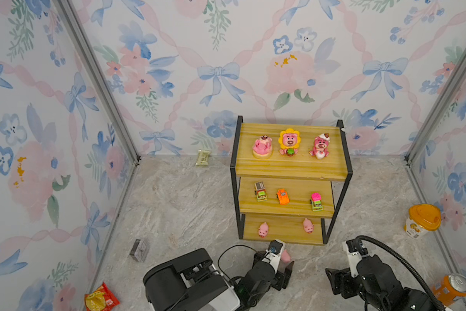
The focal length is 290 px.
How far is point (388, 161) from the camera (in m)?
1.21
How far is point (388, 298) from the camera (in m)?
0.60
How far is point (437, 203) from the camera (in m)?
1.09
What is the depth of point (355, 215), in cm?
104.9
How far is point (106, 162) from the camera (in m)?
1.05
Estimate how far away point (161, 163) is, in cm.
121.4
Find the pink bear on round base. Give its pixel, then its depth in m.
(263, 148), 0.728 m
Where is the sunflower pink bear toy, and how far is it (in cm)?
(289, 139), 72.2 cm
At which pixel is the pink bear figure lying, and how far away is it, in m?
(320, 146), 0.716 m
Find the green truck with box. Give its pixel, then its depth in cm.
(259, 187), 85.5 cm
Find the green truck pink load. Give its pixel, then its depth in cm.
(316, 200), 83.7 cm
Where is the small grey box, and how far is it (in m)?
(139, 250), 0.906 m
